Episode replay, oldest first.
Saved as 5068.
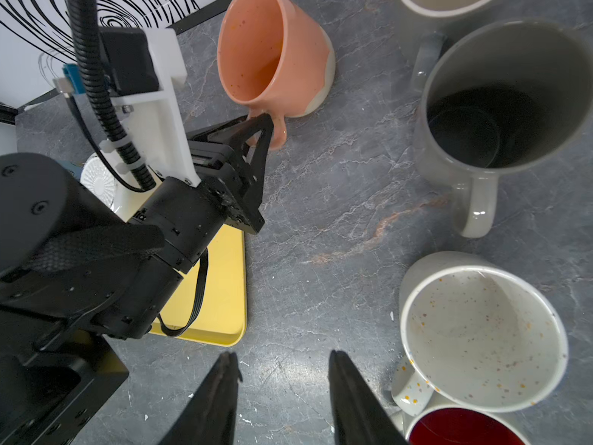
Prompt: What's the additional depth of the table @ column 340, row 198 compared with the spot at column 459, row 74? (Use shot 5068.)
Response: 4.4in

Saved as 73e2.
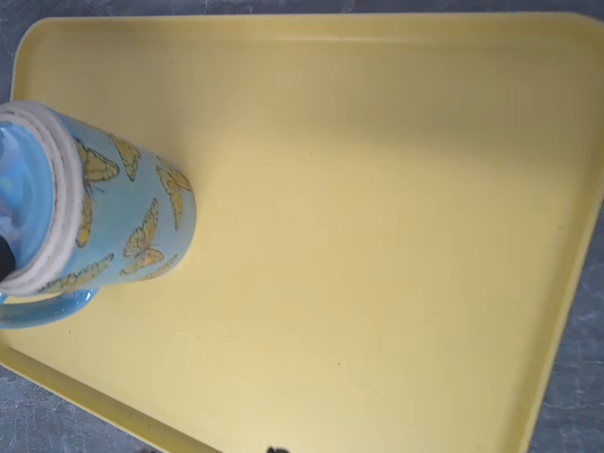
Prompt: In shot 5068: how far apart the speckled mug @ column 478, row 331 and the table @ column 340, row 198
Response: 6.9in

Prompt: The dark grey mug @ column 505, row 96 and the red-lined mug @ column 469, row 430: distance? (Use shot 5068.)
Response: 10.9in

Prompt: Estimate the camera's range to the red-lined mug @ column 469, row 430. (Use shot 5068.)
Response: 9.8in

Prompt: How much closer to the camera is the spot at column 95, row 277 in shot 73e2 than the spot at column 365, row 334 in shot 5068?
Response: 4.9in

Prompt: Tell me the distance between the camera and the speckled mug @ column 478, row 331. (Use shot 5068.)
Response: 9.6in

